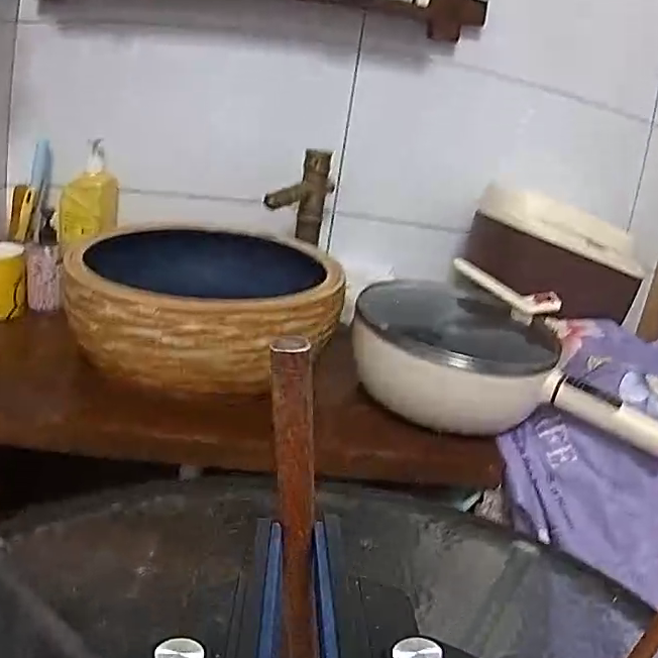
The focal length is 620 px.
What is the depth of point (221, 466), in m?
0.711
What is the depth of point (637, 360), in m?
0.816
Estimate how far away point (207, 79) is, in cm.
94.9
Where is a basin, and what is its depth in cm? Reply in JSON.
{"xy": [176, 309], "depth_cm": 66.8}
